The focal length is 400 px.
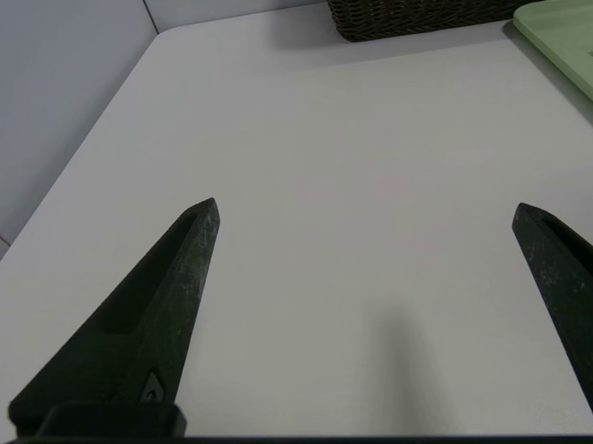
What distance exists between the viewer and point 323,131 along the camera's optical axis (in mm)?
314

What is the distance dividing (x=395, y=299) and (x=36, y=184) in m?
0.297

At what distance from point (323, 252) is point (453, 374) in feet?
0.308

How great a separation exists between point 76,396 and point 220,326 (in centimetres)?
14.2

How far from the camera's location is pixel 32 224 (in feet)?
0.991

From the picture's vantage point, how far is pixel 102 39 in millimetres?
446

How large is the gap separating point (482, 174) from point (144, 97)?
344 mm

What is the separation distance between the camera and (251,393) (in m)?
0.177

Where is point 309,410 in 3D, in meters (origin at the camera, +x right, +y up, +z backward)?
(0.006, -0.079, -0.166)

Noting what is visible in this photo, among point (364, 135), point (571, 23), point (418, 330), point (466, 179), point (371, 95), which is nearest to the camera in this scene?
point (418, 330)

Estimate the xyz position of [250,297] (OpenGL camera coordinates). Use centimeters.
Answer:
(-2.4, -4.0, -21.4)

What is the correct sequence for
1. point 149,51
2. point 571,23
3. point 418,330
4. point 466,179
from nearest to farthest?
point 418,330 → point 466,179 → point 571,23 → point 149,51

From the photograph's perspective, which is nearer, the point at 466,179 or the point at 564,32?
the point at 466,179

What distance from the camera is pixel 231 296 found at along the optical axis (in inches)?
8.57

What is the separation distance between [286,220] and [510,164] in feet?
0.486

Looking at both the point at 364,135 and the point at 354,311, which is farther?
the point at 364,135

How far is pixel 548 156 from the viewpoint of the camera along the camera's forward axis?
0.243 m

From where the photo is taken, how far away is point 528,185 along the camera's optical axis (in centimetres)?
22.9

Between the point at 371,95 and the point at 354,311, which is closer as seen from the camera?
the point at 354,311

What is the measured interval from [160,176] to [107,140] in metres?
0.096

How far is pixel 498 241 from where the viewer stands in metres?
0.205

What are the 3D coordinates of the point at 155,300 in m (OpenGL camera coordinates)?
(-0.028, -0.016, -0.084)

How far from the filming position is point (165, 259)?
9.6cm
